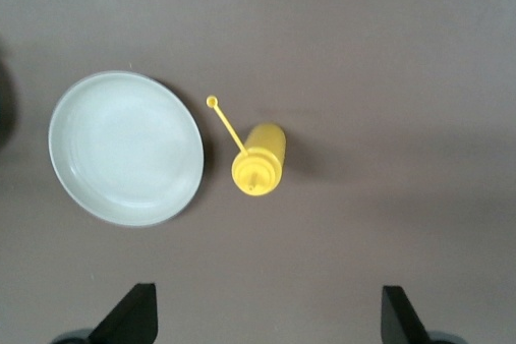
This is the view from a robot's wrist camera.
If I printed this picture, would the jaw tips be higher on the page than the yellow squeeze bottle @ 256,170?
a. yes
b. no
b. no
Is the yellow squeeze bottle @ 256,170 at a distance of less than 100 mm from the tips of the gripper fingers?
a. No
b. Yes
a. No
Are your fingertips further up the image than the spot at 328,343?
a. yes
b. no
a. yes
